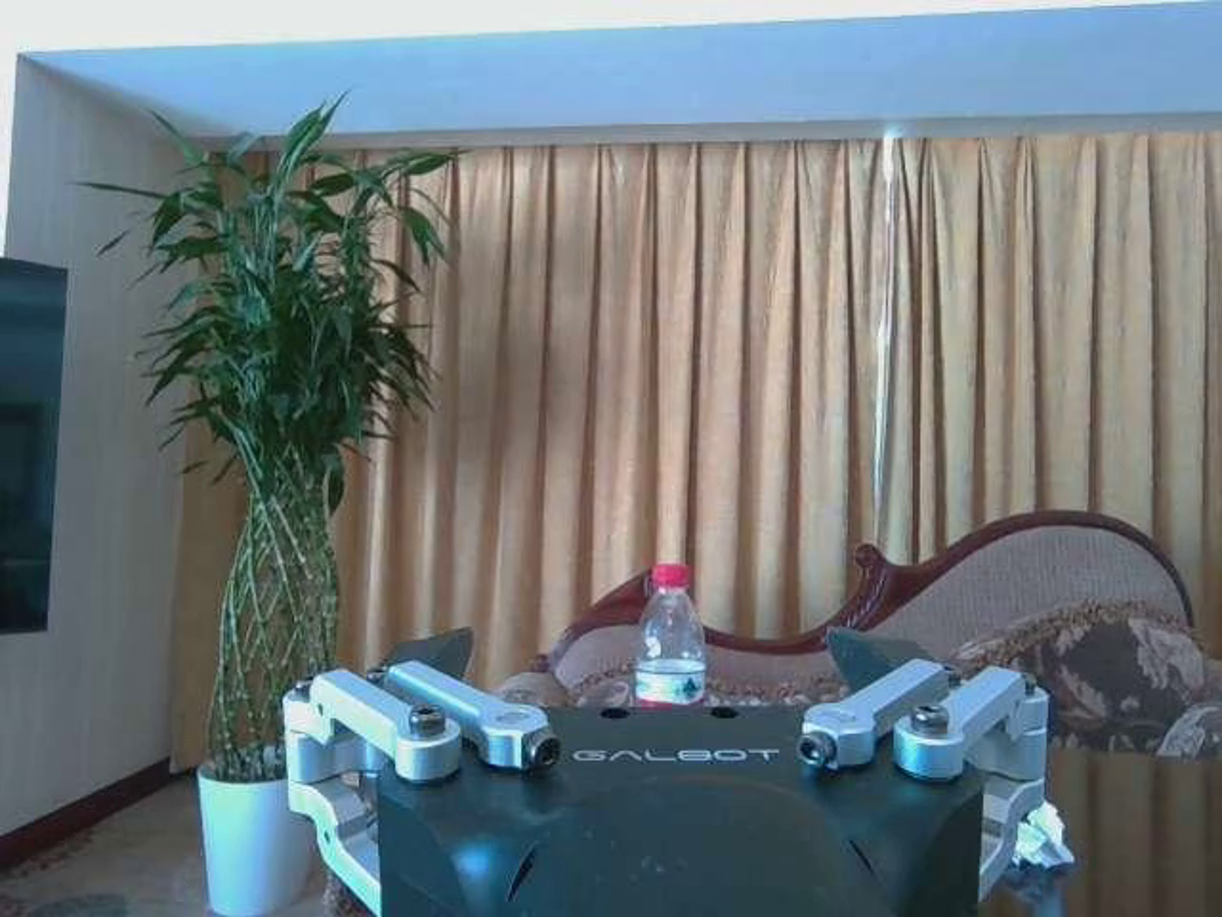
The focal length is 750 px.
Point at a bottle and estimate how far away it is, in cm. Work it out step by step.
Location: (669, 637)
Edges: (642, 635), (703, 635)
Size in pixels = 703 - 642 = 61 px
Actual size: about 5.5 cm
Depth = focal length * actual size / size in pixels = 750 * 5.5 / 61 = 67.6 cm
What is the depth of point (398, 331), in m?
2.222
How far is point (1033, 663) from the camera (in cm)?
169.8
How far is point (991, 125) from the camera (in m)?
2.536
